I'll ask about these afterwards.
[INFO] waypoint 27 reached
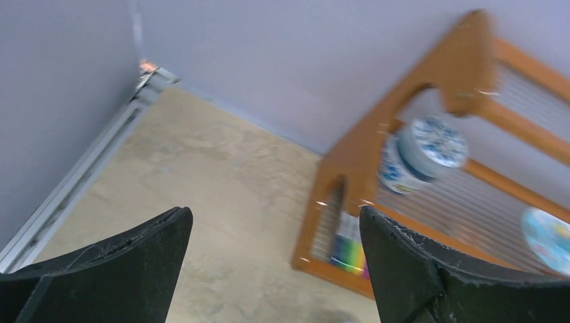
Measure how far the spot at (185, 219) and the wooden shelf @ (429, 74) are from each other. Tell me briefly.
It's about 247 millimetres.
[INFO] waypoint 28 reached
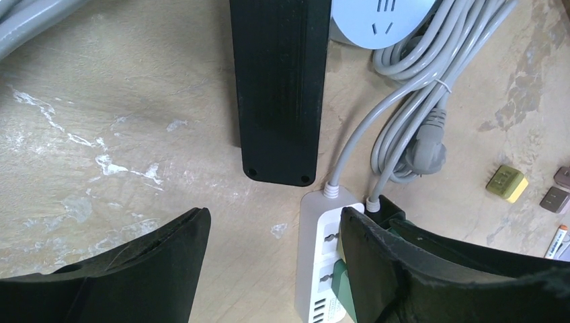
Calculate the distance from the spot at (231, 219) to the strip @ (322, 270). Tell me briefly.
It's about 98 millimetres.
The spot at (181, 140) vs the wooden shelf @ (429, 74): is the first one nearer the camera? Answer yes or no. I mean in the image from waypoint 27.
no
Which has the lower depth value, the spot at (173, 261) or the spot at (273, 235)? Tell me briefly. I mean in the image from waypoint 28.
The spot at (173, 261) is closest.
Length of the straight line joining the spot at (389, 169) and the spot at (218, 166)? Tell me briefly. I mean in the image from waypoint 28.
My estimate is 150 millimetres.
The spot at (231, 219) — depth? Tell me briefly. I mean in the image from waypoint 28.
Close to 239 millimetres.
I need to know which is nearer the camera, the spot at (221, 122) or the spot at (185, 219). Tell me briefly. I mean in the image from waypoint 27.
I'd say the spot at (185, 219).
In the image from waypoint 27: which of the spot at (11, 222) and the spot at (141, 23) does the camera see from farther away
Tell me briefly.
The spot at (141, 23) is more distant.
